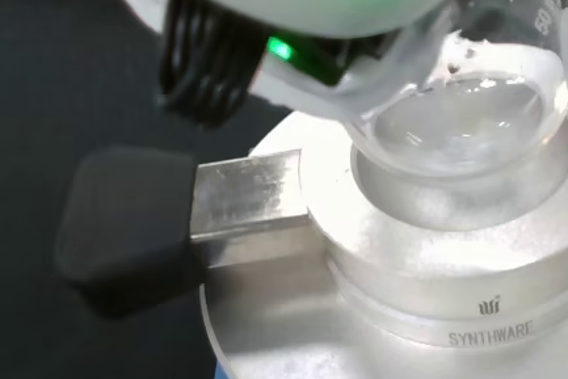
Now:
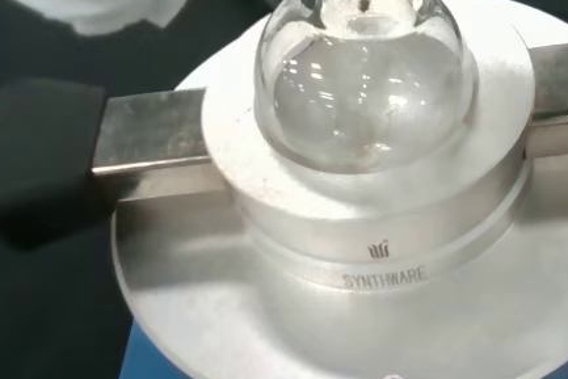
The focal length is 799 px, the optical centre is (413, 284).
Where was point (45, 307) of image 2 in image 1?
[104, 374]
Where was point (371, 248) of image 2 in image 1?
[482, 305]
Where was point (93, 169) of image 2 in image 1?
[191, 237]
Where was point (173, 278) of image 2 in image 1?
[269, 342]
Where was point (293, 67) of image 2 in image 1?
[397, 126]
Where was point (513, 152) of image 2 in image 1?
out of view
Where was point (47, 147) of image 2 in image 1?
[142, 215]
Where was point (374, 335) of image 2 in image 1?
out of view
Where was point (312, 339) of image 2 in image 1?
out of view
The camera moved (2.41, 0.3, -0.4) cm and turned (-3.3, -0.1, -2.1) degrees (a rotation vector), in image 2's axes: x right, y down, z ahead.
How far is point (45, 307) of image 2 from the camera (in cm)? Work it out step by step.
Same point in image 1: (104, 374)
Lens distortion: small
With the camera's turn undone = (104, 374) rotated by (3.3, 0.1, 2.1) degrees = (105, 316)
Parallax in x = 105 − 45 = 60 px
Pixels from centre = 105 − 413 = -308 px
Depth = (focal length × move right − pixels from centre × move ahead) / parallax = (799 × 2.41 − (-308) × (-0.4)) / 60 = (1925.59 − 123.2) / 60 = 1802.39 / 60 = 30.0 cm
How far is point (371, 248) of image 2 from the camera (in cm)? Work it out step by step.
Same point in image 1: (482, 305)
Lens distortion: small
With the camera's turn undone = (482, 305) rotated by (3.3, 0.1, 2.1) degrees = (483, 262)
Parallax in x = 483 − 371 = 112 px
Pixels from centre = 483 − 413 = 70 px
Depth = (focal length × move right − pixels from centre × move ahead) / parallax = (799 × 2.41 − 70 × (-0.4)) / 112 = (1925.59 − (-28)) / 112 = 1953.59 / 112 = 17.4 cm
